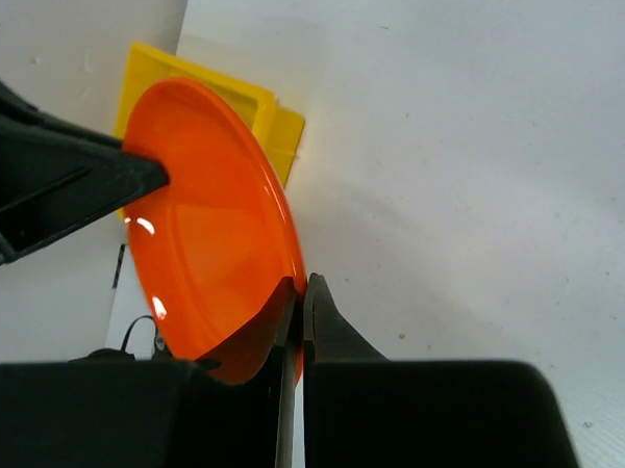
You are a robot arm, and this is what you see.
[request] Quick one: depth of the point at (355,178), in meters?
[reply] 0.356 meters
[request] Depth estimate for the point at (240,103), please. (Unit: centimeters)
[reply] 47.1 centimeters
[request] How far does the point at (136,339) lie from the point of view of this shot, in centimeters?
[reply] 70.7 centimeters
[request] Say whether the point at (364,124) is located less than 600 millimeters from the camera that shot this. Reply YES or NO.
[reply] YES
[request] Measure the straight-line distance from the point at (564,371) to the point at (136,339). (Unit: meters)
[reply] 0.657 meters
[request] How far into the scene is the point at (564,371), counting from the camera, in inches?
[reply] 9.3 inches
